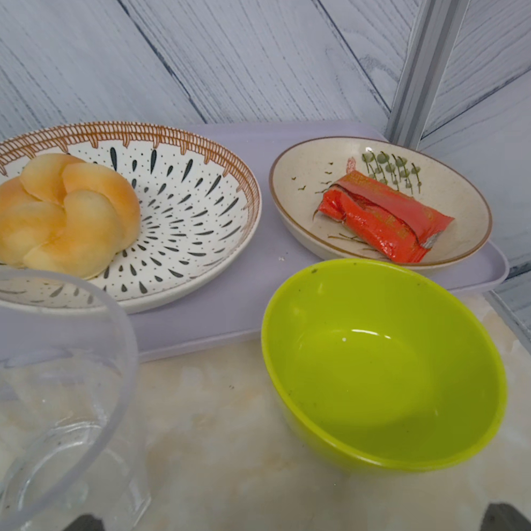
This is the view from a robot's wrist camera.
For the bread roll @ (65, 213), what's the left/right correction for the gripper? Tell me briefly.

Something like 0.130 m to the left.

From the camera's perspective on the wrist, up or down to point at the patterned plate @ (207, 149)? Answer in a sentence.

Shift up.

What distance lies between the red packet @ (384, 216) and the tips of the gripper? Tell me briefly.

0.231 m away.

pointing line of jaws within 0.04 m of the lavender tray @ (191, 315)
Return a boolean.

false

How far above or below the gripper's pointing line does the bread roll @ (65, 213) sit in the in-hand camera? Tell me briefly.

0.042 m up in the tool frame.

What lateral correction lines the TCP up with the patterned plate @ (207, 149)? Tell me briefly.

Probably 0.058 m to the left.

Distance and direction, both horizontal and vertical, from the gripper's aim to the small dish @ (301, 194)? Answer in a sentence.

Go 0.019 m to the right and 0.035 m up.

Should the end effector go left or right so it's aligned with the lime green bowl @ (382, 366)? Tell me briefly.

Right, judging by the image.

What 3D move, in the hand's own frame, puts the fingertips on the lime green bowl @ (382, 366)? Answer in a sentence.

The hand-frame displacement from the fingertips to the lime green bowl @ (382, 366) is 0.060 m to the right, 0.032 m down and 0.114 m forward.

